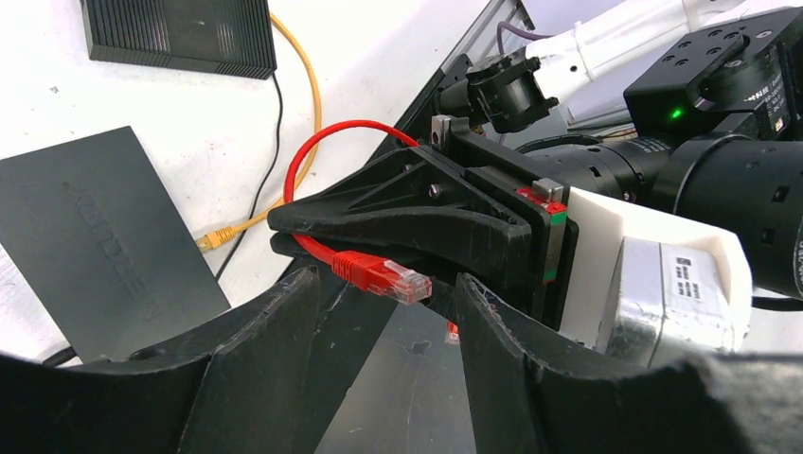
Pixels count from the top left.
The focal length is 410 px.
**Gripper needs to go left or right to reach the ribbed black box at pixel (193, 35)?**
left

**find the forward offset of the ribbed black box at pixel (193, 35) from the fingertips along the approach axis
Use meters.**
0.249 m

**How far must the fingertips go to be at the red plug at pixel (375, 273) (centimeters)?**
0.9 cm

